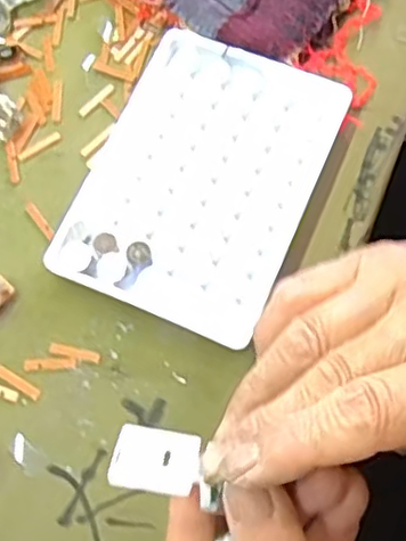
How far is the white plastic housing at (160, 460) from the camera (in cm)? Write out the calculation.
Opposite edges: (110, 459), (201, 475)
Real size: about 3.0 cm
Size in the image = sqrt((201 - 110)^2 + (475 - 459)^2) = 92 px
Focal length: about 710 px
Depth = focal length * real size / size in the image = 710 * 3.0 / 92 = 23.2 cm
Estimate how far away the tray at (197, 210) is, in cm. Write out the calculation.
Opposite edges: (254, 53), (144, 312)
Real size: about 12.6 cm
Size in the image = sqrt((254 - 144)^2 + (312 - 53)^2) = 281 px
Depth = focal length * real size / size in the image = 710 * 12.6 / 281 = 31.8 cm
